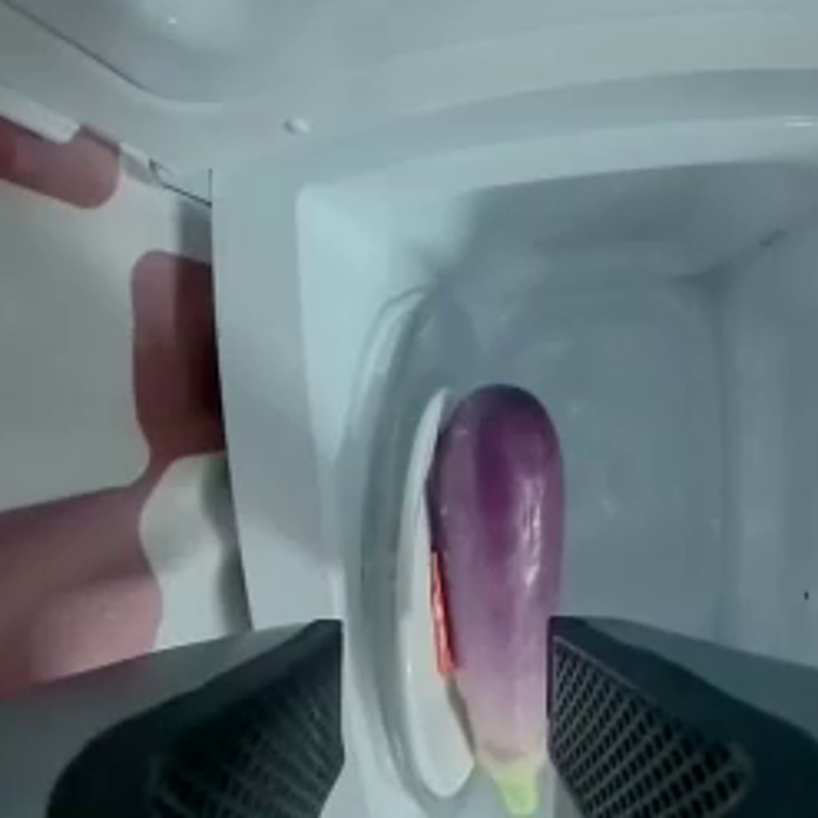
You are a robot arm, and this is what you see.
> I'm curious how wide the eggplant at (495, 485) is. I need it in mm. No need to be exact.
38 mm.
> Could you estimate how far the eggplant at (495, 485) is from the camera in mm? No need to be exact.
149 mm.
